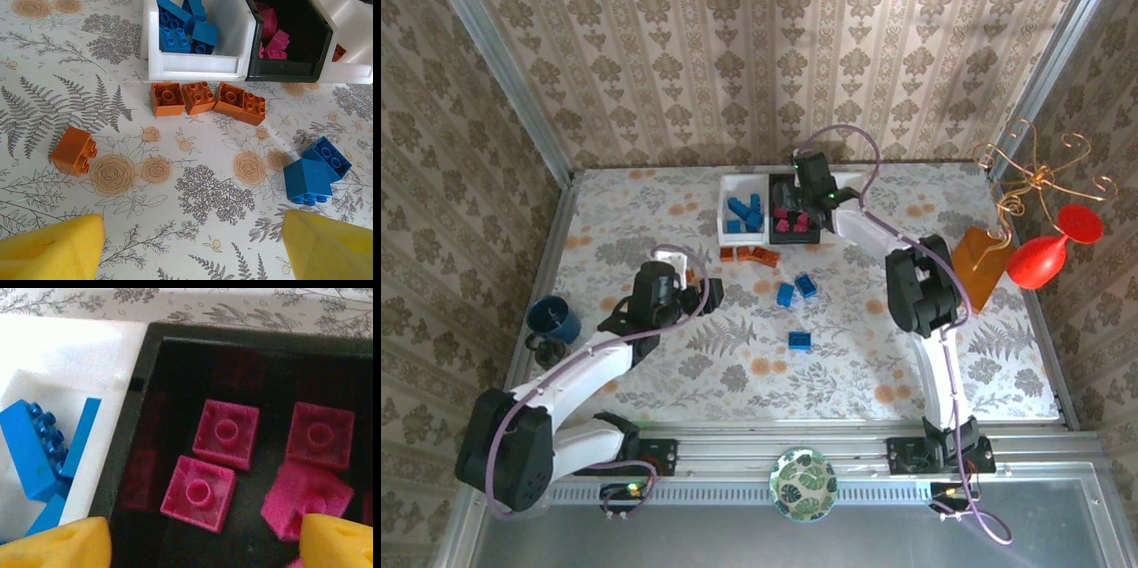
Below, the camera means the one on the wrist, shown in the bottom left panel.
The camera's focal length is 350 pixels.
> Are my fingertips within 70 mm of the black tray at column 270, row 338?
No
